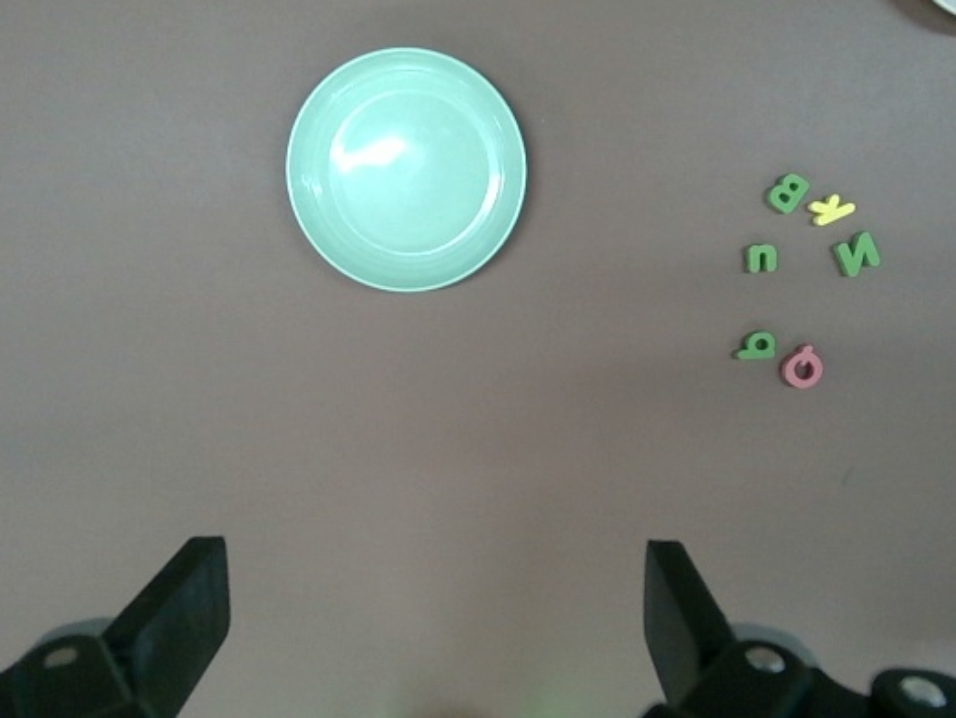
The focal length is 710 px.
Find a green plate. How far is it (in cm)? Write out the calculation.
Pixel: (407, 165)
Opposite edges: (406, 48), (406, 290)
Size in the image = 290 - 48 = 242 px
Real size ~ 19.9 cm
Distance from the camera = focal length * real size / size in the image = 710 * 19.9 / 242 = 58.4 cm
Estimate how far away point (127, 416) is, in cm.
65.4
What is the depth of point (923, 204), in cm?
61.2
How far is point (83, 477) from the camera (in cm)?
66.4
